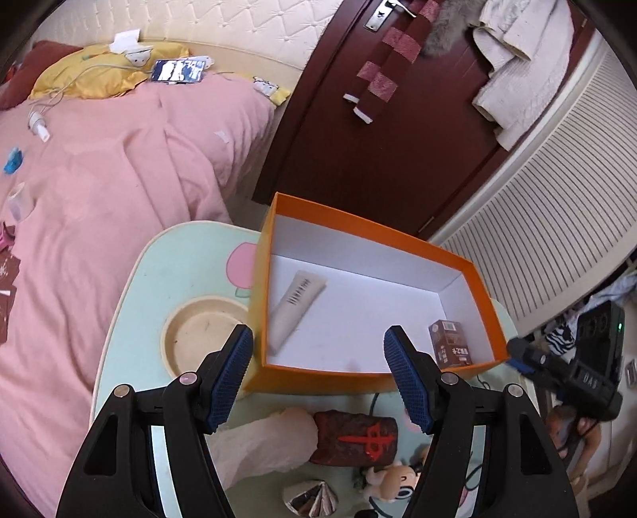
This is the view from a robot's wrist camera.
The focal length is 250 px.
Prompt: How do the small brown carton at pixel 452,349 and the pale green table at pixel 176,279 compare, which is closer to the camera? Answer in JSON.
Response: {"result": "pale green table"}

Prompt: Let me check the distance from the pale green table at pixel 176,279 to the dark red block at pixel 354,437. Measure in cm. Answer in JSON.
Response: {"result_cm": 17}

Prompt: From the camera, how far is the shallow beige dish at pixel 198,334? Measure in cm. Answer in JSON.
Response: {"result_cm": 16}

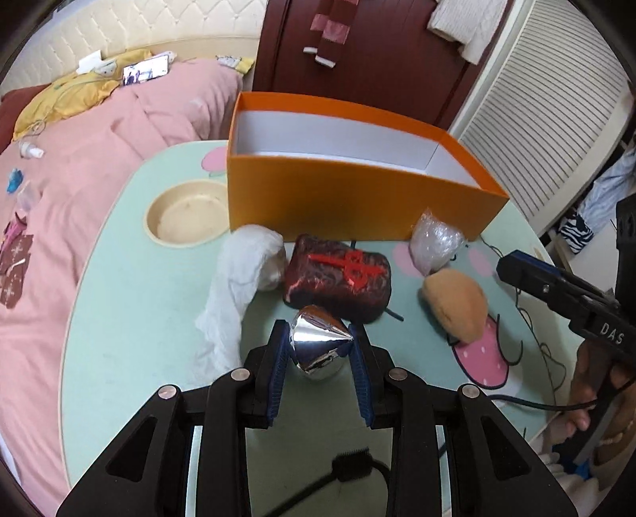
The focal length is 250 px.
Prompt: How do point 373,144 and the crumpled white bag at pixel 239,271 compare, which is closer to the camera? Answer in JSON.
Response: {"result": "crumpled white bag at pixel 239,271"}

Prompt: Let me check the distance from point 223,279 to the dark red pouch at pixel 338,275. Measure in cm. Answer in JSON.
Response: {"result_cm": 6}

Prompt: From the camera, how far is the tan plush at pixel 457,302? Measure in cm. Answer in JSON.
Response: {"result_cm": 14}

